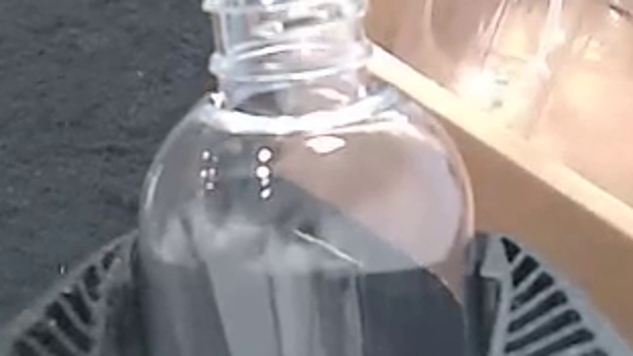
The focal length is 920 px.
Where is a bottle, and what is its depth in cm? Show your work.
Position in the image: (308, 214)
Endpoints: (145, 278), (465, 275)
Span in the image = sqrt((465 - 145)^2 + (278 - 275)^2) = 320 px
Real span: about 3.9 cm
Depth = focal length * real span / span in the image = 920 * 3.9 / 320 = 11.2 cm
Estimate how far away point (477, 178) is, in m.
0.22
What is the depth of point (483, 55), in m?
0.23
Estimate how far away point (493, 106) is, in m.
0.24
